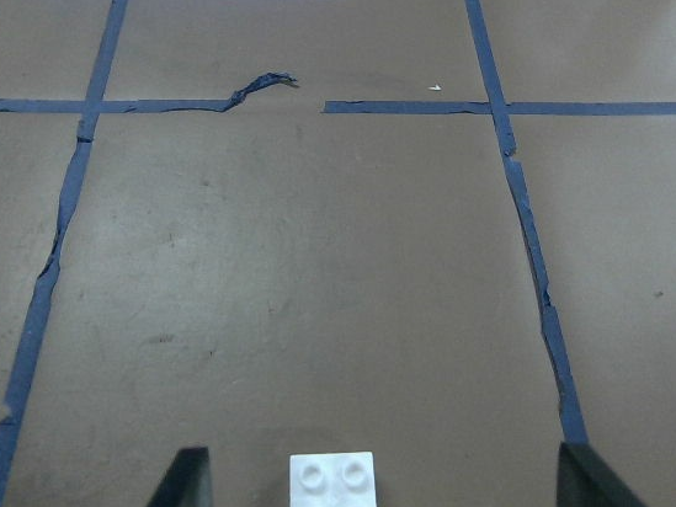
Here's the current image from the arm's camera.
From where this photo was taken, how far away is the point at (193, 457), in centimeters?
About 13.8 cm.
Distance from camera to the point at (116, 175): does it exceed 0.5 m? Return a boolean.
False
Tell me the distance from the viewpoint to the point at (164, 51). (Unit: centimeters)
36.1 cm or so.
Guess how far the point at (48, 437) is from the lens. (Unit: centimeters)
That's 23.9 cm.
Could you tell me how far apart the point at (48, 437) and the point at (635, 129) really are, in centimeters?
Close to 35.1 cm.
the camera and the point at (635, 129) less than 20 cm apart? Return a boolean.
False
